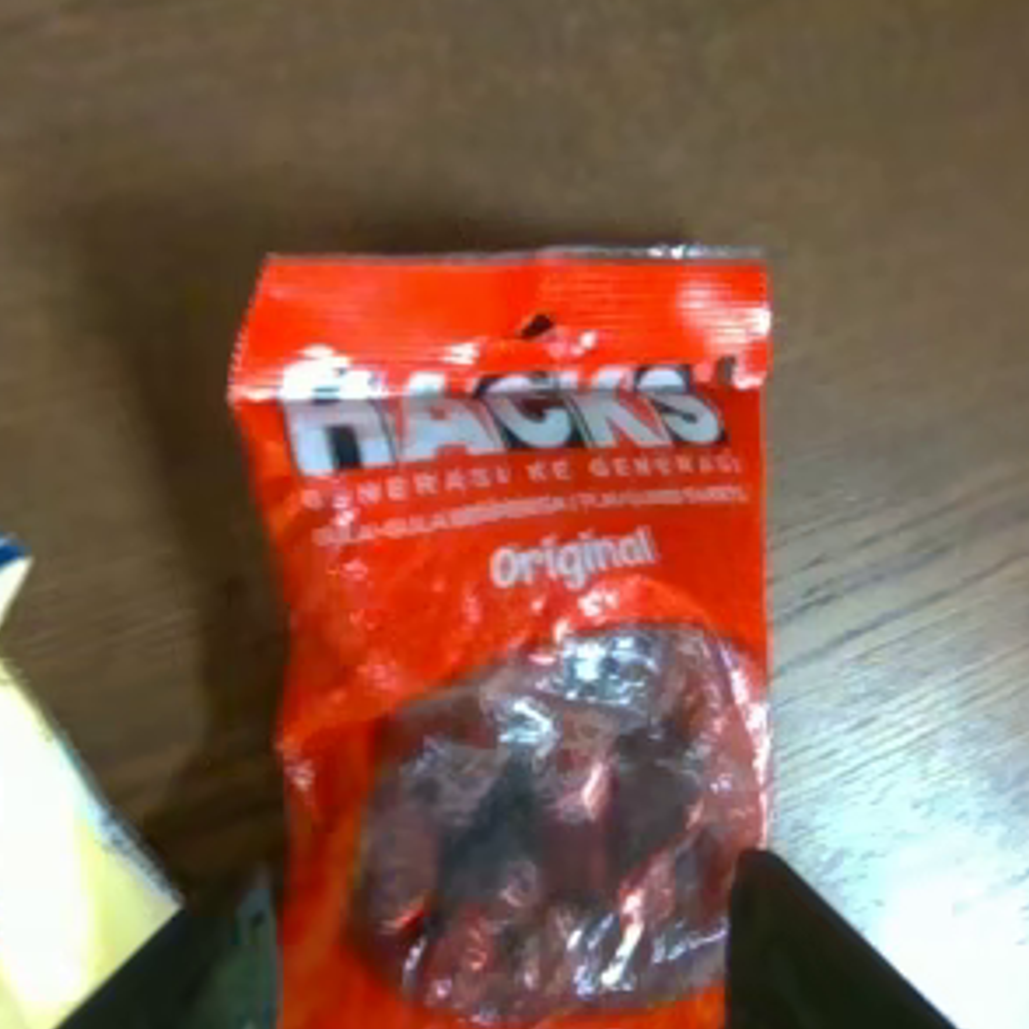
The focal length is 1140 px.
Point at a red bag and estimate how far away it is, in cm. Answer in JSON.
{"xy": [495, 404], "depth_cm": 19.7}
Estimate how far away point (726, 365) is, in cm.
20.8
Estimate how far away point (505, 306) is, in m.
0.195
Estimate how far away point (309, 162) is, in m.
0.223
